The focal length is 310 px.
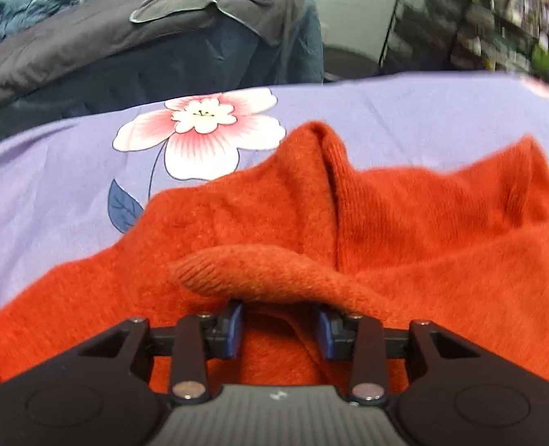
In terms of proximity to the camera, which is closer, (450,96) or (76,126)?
(76,126)

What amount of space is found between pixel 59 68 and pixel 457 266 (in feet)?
2.53

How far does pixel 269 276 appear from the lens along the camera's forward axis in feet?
0.36

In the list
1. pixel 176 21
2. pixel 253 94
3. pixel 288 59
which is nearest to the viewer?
pixel 253 94

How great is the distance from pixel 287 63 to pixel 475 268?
0.66 metres

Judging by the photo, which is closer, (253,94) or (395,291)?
(395,291)

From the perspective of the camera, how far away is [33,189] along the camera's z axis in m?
0.20

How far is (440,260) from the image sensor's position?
172mm

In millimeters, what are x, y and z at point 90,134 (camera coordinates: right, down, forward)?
(-173, -84, 244)

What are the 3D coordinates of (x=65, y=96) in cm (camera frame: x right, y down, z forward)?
(-48.7, -29.8, 55.1)

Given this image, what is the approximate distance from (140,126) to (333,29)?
117.1cm

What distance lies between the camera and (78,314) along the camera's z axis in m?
0.14

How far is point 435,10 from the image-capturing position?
69.4cm

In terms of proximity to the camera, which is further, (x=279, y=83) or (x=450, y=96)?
(x=279, y=83)

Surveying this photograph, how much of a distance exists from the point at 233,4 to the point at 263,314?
0.56 metres

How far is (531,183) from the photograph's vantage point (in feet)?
0.65

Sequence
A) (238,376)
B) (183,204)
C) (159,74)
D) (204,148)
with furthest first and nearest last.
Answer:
(159,74) → (204,148) → (183,204) → (238,376)

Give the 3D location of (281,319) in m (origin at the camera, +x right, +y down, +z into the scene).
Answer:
(0.003, 0.044, 0.137)

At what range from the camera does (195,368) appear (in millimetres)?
70

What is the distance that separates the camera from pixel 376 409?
2.15 inches

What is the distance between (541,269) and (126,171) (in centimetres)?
31.9

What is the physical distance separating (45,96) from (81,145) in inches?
20.95

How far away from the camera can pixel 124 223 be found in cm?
18.9
